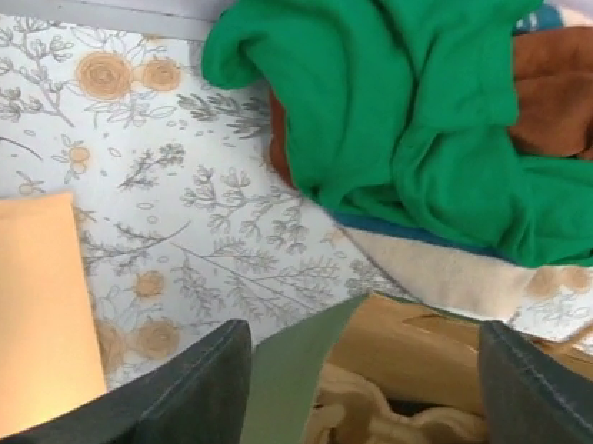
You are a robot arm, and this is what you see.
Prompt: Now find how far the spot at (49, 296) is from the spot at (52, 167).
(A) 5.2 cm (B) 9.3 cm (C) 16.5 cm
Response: (B) 9.3 cm

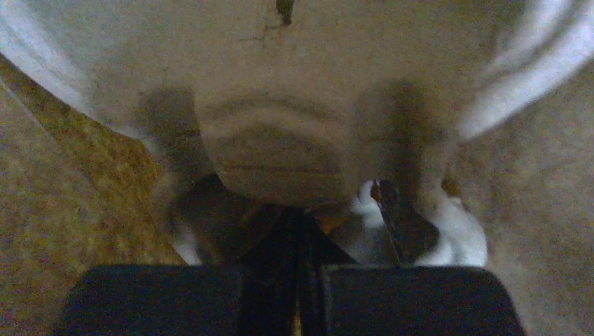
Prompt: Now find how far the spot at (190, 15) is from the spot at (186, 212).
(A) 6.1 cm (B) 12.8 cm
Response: (A) 6.1 cm

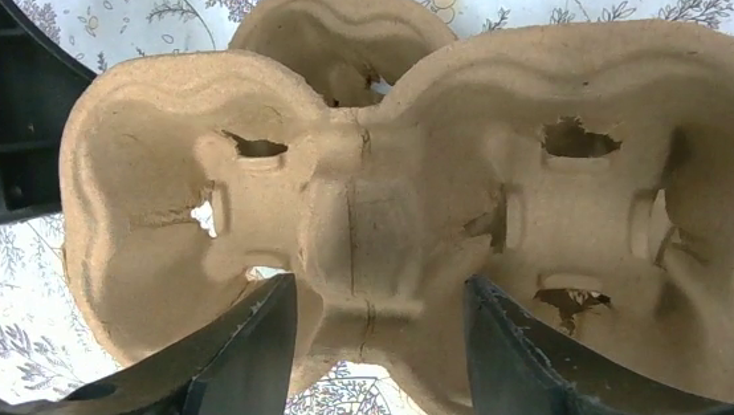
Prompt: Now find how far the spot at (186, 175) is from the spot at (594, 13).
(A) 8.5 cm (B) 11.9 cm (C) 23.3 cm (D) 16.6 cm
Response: (D) 16.6 cm

